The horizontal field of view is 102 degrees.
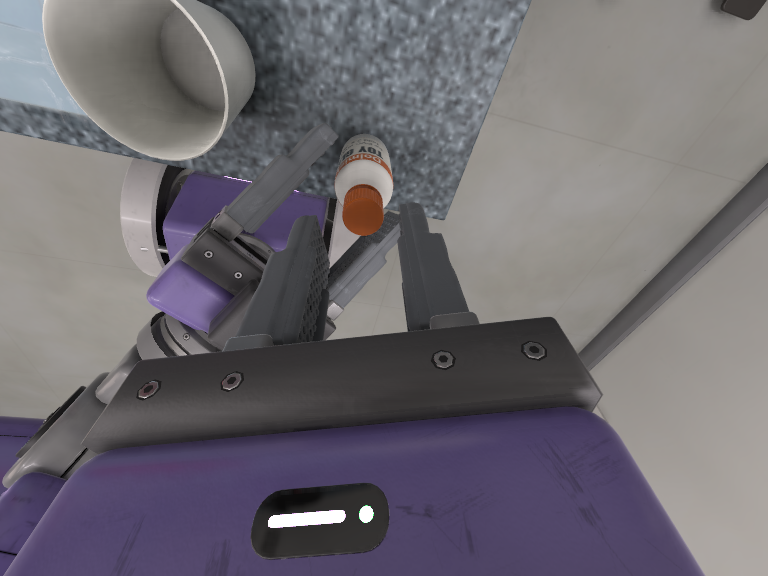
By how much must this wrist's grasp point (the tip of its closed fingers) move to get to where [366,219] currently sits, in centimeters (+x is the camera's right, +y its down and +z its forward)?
(0.1, -1.1, 1.3)

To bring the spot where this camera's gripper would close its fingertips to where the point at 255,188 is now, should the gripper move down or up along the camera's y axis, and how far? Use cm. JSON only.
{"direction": "up", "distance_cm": 2.8}

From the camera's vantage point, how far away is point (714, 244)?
3.686 feet

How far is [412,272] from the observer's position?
10.1 cm

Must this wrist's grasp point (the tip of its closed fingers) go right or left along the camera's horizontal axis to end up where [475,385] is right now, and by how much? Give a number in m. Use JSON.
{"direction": "right", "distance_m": 0.027}

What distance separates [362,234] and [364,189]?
0.024 metres

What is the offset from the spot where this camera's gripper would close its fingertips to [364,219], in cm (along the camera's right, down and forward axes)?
(0.0, -1.1, 1.3)

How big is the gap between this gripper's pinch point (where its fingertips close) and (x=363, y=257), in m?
0.057

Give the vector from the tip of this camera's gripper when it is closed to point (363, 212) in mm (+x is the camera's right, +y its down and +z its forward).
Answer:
(0, -14, 11)

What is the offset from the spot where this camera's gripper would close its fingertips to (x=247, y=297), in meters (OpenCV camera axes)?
(-0.058, 0.030, 0.005)

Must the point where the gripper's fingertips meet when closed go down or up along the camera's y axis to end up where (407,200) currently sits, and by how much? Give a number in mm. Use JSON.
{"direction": "up", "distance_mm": 48}

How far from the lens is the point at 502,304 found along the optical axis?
1.387 m

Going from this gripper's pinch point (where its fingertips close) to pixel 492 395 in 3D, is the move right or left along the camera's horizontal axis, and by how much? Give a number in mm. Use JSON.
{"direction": "right", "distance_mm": 30}

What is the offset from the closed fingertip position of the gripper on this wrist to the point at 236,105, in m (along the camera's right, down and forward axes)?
(-0.067, -0.071, 0.013)

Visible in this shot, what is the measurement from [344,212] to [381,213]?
19 millimetres

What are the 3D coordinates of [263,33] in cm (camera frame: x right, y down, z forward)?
(-7.3, -15.4, 18.9)

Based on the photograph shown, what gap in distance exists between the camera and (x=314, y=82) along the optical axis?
0.206m

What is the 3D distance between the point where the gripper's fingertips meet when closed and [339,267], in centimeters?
7.7

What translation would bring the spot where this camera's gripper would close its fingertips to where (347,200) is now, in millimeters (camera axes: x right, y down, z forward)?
(-8, -20, 11)

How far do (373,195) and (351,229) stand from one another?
0.021 meters
